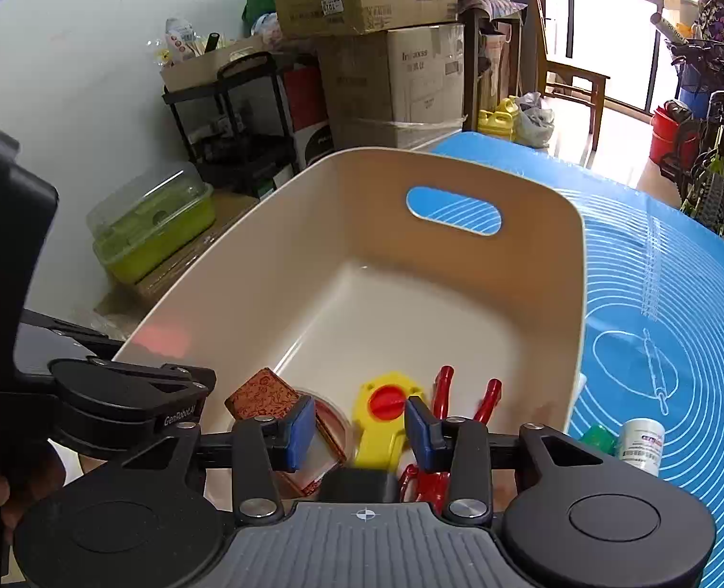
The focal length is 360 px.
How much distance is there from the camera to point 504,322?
28.0 cm

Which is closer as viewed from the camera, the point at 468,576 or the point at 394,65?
the point at 468,576

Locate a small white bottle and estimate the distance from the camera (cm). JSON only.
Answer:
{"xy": [642, 446], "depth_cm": 16.0}

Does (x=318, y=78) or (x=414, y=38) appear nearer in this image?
(x=414, y=38)

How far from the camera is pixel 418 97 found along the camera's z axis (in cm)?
83.3

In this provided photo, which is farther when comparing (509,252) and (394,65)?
(394,65)

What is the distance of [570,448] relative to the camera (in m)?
0.070

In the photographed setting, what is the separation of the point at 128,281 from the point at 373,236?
0.690 meters

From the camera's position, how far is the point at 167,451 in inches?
2.94

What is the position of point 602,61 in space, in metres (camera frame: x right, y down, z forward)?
(1.830, -1.862, 1.829)

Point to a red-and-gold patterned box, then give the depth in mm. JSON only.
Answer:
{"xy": [263, 393], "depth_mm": 200}

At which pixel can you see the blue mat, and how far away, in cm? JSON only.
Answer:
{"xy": [663, 322], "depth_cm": 25.8}

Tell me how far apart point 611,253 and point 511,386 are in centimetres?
22.7

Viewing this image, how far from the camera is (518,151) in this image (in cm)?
49.9

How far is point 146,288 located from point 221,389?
629 millimetres

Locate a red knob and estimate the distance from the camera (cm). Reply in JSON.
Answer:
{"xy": [386, 401], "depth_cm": 21.5}

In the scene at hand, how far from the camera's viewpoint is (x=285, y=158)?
993 millimetres

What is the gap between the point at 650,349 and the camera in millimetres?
242

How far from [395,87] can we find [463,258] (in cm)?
67.0

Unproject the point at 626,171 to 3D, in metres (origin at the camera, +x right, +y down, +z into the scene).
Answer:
(1.295, -0.639, 1.323)

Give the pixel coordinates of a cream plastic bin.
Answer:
(577,283)

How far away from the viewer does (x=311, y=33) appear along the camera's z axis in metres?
0.676
